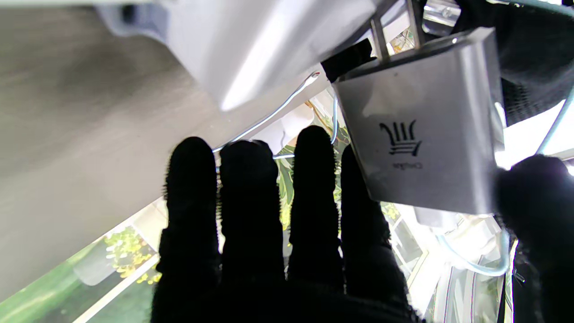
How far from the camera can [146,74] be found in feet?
0.256

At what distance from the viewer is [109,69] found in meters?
0.064

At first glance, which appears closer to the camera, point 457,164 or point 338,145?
point 457,164

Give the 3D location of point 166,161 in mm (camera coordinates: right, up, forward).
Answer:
(-108, -1, 209)

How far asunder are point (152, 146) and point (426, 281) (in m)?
0.940

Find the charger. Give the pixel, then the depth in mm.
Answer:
(421, 121), 74 mm

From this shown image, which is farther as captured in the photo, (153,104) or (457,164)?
(153,104)

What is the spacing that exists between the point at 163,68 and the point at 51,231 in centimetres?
16.5

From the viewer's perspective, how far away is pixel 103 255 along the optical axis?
38.3cm

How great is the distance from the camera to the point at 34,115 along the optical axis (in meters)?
0.061

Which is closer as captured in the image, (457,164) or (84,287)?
(457,164)

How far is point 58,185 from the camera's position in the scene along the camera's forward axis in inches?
4.17

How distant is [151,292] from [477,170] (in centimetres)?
49.9

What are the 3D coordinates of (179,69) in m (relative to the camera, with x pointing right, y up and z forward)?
(-0.041, 0.033, 0.089)

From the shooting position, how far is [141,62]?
0.234 feet

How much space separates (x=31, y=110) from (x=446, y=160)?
11.4cm

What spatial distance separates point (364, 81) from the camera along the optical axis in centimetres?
7.9

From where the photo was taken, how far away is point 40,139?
0.071 meters
